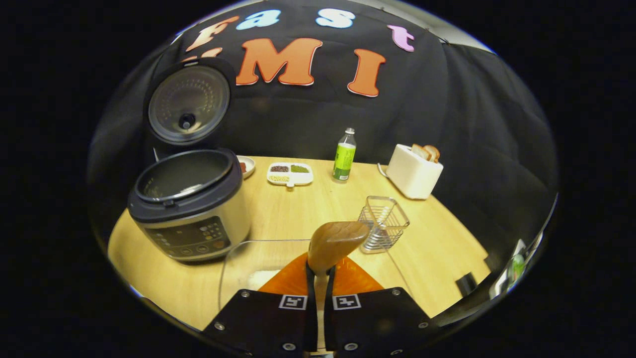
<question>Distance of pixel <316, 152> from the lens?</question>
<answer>about 756 mm</answer>
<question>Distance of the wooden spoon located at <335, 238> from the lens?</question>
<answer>about 86 mm</answer>
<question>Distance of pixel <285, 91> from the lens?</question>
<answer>about 558 mm</answer>
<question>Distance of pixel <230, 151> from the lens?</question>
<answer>about 293 mm</answer>
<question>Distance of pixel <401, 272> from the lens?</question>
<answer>about 238 mm</answer>
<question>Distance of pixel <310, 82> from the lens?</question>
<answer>about 547 mm</answer>
